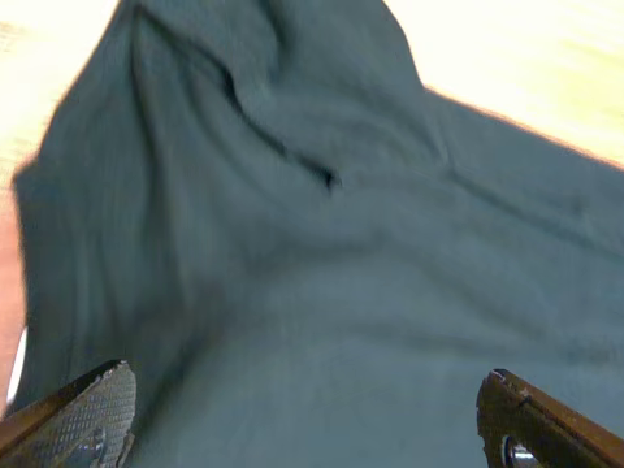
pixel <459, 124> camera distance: 0.27 m
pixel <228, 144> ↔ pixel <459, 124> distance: 0.15 m
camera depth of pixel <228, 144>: 0.22 m
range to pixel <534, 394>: 0.08 m
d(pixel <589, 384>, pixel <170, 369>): 0.32 m
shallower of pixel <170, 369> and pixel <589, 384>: Pixel <170, 369>
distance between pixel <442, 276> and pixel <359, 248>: 0.06 m
